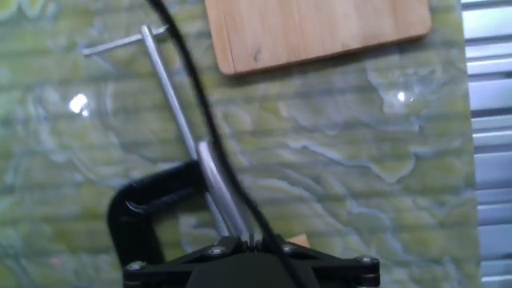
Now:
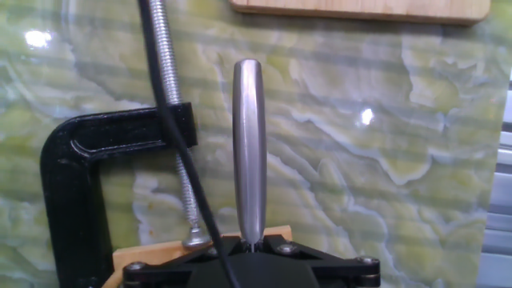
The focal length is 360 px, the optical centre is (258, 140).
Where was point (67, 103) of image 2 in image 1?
[119, 174]
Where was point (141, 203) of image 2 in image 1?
[187, 238]
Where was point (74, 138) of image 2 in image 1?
[128, 199]
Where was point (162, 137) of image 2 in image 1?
[191, 184]
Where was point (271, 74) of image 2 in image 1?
[266, 117]
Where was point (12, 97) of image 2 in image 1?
[80, 179]
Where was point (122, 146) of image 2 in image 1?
[164, 198]
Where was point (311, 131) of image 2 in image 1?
[308, 154]
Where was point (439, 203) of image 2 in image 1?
[431, 191]
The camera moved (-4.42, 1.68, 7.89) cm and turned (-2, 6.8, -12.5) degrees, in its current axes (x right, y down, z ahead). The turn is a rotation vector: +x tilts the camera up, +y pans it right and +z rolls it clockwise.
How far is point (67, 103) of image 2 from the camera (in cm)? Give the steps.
In image 1: (119, 174)
Lens distortion: small
Corrected for the turn = (119, 174) rotated by (2, -6.8, 12.5) degrees = (65, 126)
Parallax in y = 126 - 103 = 23 px
Pixels from centre = 126 - 140 = -14 px
Depth = (focal length * move down - pixels from centre * move ahead) / parallax = (360 * 1.68 - (-14) * 7.89) / 23 = (604.8 - (-110.46)) / 23 = 715.26 / 23 = 31.1 cm
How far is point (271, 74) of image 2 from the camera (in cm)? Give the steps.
In image 1: (266, 117)
Lens distortion: small
Corrected for the turn = (266, 117) rotated by (2, -6.8, 12.5) degrees = (230, 102)
Parallax in x = 230 - 271 = -41 px
Pixels from centre = 230 - 258 = -28 px
Depth = (focal length * move right - pixels from centre * move ahead) / parallax = (360 * (-4.42) - (-28) * 7.89) / (-41) = (-1591.2 - (-220.92)) / (-41) = -1370.28 / (-41) = 33.4 cm
